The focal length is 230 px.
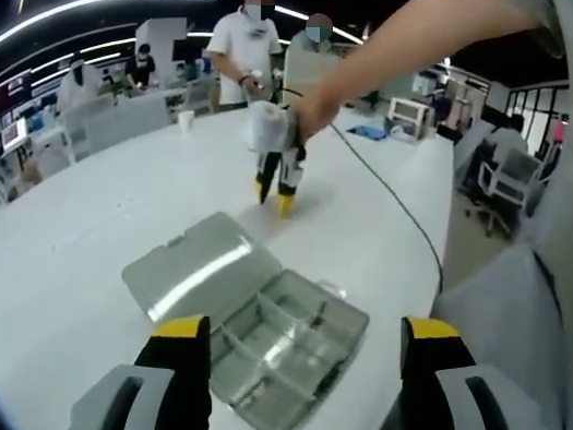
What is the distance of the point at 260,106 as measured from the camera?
29.3 centimetres

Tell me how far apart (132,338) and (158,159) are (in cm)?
58.1

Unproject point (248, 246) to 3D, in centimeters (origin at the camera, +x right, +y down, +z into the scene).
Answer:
(-4.9, 4.0, 29.4)

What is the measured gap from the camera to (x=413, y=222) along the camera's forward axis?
447mm

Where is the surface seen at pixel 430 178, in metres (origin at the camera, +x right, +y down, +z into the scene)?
(0.478, -0.126, 0.661)

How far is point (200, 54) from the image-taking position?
311.9cm

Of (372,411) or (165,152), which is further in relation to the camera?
(165,152)

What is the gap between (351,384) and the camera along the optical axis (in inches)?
7.71

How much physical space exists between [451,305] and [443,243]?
18.2cm

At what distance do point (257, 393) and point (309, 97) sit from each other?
39.4 cm

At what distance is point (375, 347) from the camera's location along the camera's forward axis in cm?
23.3

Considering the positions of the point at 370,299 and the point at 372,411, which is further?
the point at 370,299

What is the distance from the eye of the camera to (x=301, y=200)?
48.8cm

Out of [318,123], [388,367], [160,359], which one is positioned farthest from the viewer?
[318,123]

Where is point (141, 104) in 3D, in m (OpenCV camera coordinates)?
(-0.715, -0.540, 0.875)

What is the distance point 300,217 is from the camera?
17.21 inches

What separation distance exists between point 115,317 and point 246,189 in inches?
14.59

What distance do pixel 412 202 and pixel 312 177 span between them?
0.260 metres

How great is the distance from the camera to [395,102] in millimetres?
1076

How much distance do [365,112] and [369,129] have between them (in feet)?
2.225

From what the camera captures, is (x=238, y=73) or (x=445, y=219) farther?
(x=238, y=73)

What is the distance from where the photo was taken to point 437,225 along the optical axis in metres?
0.445

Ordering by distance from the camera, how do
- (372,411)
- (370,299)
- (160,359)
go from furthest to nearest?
(370,299)
(372,411)
(160,359)
